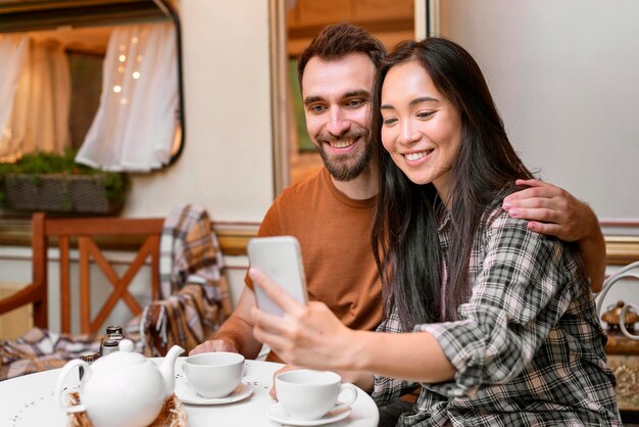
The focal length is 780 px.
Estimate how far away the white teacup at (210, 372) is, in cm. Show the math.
Edges: (183, 372), (244, 372)
True span: about 12.3 cm
Span in the image = 244 - 183 = 61 px
Depth = focal length * true span / span in the image = 780 * 12.3 / 61 = 157.3 cm
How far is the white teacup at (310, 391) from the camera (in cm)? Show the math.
Edges: (275, 393), (357, 394)
True span: about 14.8 cm
Span in the image = sqrt((357 - 275)^2 + (394 - 393)^2) = 82 px
Depth = focal length * true span / span in the image = 780 * 14.8 / 82 = 140.8 cm
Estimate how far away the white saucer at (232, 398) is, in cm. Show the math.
Edges: (175, 395), (253, 392)
True span: about 16.2 cm
Span in the image = sqrt((253 - 175)^2 + (395 - 392)^2) = 78 px
Depth = focal length * true span / span in the image = 780 * 16.2 / 78 = 162.0 cm
